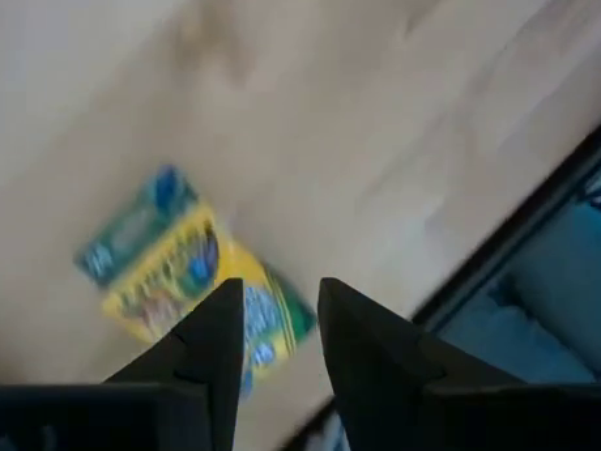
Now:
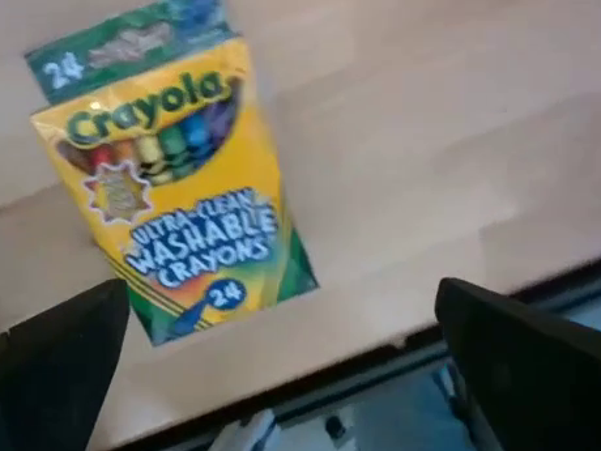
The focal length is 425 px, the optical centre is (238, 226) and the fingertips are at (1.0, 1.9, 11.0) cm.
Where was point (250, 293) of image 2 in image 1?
[277, 348]
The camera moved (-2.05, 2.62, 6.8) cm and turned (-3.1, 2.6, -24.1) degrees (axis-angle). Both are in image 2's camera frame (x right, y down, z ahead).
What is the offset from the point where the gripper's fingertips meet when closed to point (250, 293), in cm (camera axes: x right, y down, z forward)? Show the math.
In image 1: (277, 348)
Lens distortion: small
With the camera's turn undone = (277, 348) rotated by (3.1, -2.6, 24.1) degrees = (210, 325)
Disparity in x = 210 - 250 = -40 px
Pixels from centre = 210 - 238 = -28 px
Depth = (focal length × move right - pixels from centre × move ahead) / disparity = (425 × (-2.05) - (-28) × 6.8) / (-40) = (-871.25 - (-190.4)) / (-40) = -680.85 / (-40) = 17.0 cm
Right of the camera = (x - centre x) × depth / focal length = (250 - 238) × 17.0 / 425 = 0.5 cm
Down from the camera = (y - centre y) × depth / focal length = (293 - 226) × 17.0 / 425 = 2.7 cm
Offset = (right, down, depth) - fingertips = (0.5, 2.7, 17.0) - (1.0, 1.9, 11.0) = (-0.5, 0.8, 6.0) cm
Between the fingers? no
